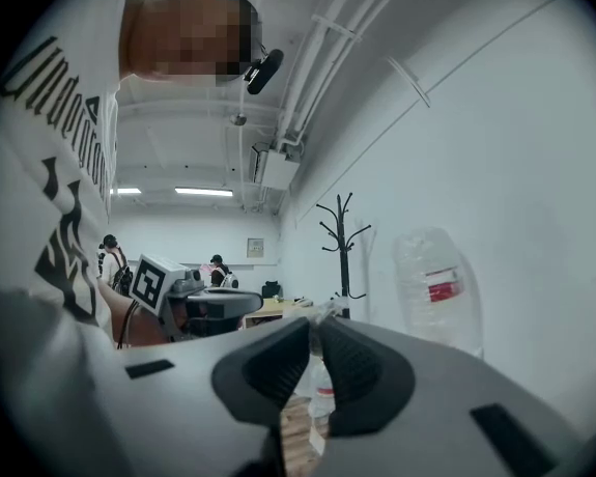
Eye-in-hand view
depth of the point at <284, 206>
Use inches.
153.7
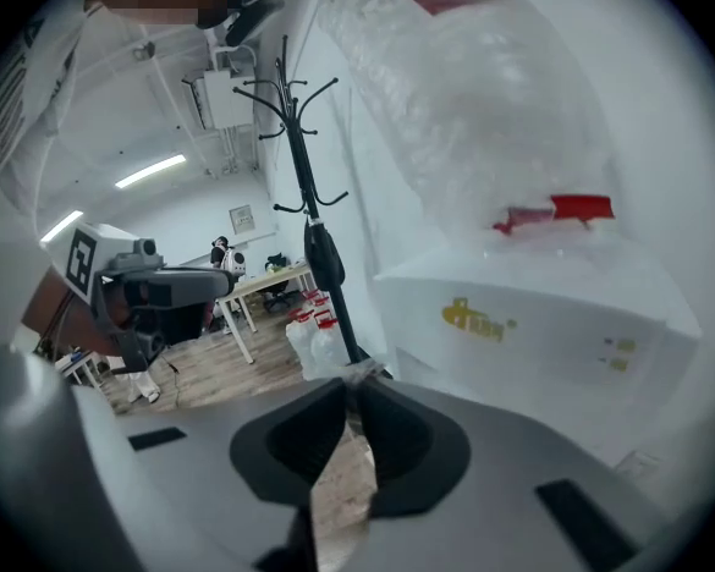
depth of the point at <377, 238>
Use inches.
30.5
